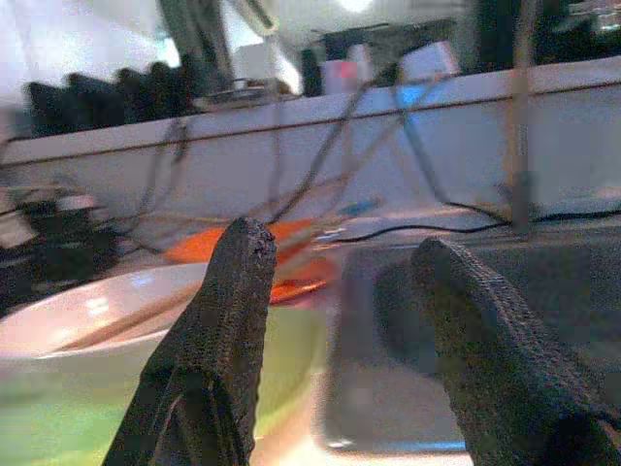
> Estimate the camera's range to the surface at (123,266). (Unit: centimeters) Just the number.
65.7
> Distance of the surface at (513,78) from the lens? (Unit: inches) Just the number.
21.1
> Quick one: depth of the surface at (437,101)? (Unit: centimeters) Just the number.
56.3
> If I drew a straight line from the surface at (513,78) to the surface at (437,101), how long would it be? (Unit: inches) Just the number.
4.1
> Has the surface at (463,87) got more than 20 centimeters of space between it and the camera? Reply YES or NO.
YES
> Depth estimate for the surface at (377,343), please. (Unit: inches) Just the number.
12.7
